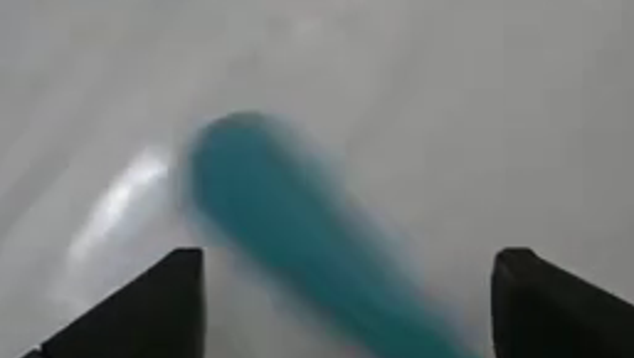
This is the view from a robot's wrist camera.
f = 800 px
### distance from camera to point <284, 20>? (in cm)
13.1 cm

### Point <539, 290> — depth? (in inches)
3.6 in

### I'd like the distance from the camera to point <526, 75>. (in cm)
13.3 cm

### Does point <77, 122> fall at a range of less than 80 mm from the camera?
no

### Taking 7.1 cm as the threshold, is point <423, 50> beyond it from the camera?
yes

